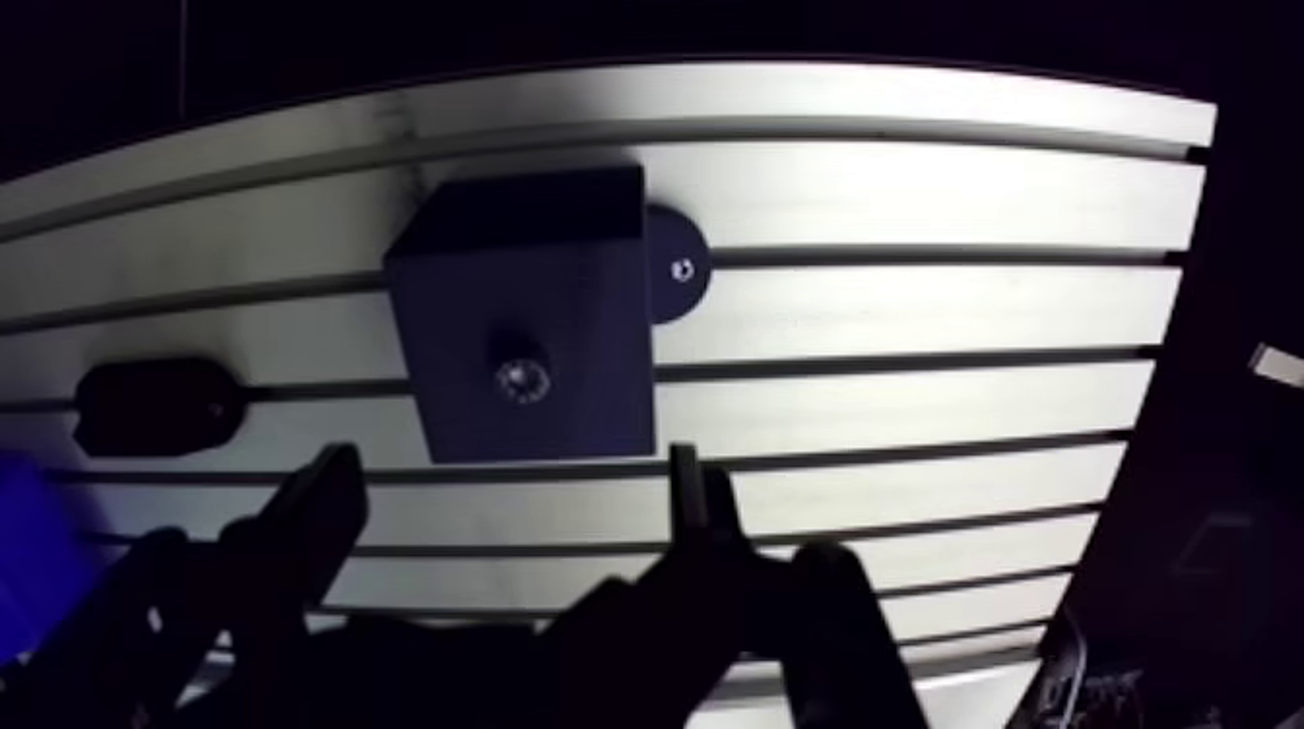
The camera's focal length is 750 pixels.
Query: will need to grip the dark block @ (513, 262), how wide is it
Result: 7.4 centimetres.
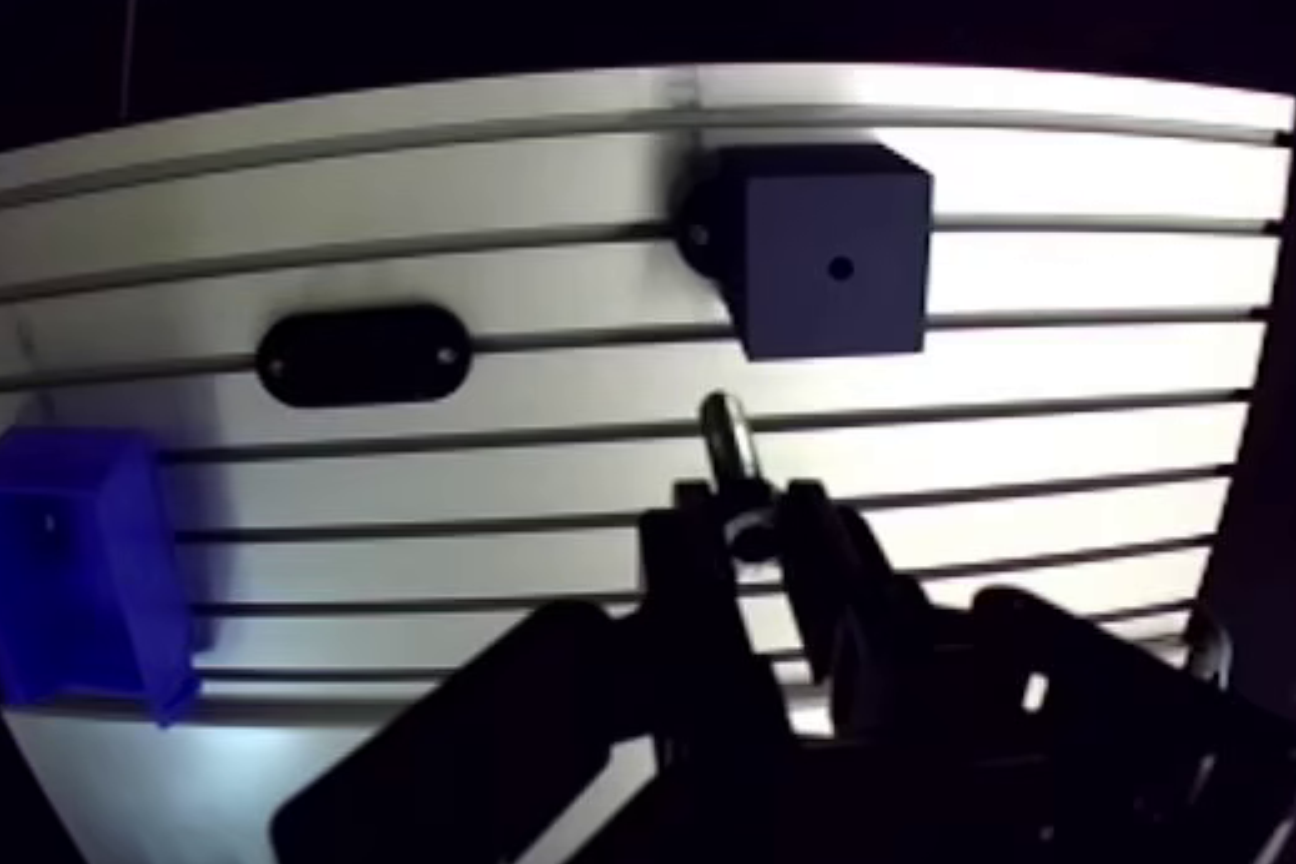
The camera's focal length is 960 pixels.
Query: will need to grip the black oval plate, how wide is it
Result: 4.3 centimetres.
